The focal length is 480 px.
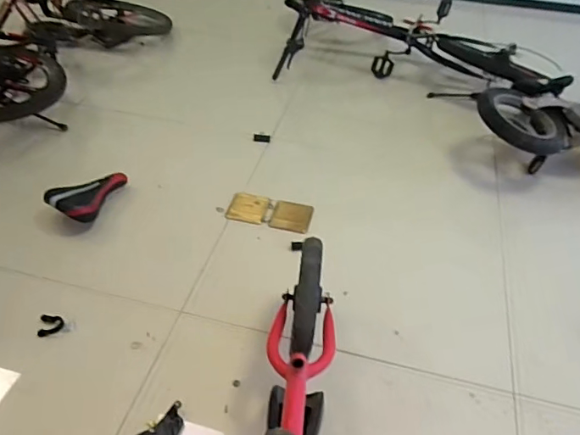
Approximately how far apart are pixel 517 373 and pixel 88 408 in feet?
3.096

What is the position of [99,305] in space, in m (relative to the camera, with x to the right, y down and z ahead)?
(-0.473, 0.219, 1.194)

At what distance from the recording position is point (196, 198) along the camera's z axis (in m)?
1.510

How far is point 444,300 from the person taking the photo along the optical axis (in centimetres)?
122.2

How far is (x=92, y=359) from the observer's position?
1.089m

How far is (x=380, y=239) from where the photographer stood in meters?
1.368

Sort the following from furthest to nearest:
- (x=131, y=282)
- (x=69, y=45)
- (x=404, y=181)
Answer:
(x=69, y=45), (x=404, y=181), (x=131, y=282)

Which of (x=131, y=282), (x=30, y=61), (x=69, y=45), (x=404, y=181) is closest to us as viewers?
(x=131, y=282)

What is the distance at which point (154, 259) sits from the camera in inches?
51.76

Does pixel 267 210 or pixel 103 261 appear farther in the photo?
pixel 267 210

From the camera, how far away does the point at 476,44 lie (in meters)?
1.979

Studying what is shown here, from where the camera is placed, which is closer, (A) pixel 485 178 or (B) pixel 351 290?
(B) pixel 351 290

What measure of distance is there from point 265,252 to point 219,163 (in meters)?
0.541

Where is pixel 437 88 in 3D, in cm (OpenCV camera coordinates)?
(63.4, -55.6, 206.9)

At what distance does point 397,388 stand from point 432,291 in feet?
0.932

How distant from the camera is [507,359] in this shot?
3.661 ft

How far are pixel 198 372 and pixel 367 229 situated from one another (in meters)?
0.623

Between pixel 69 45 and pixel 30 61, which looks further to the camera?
pixel 69 45

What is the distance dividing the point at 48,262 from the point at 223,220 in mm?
480

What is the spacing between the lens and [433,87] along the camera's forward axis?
6.872 feet

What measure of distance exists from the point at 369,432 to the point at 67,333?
72.4cm

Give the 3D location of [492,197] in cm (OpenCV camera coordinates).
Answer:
(64.4, -6.5, 152.8)

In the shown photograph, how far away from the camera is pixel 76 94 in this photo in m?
1.949
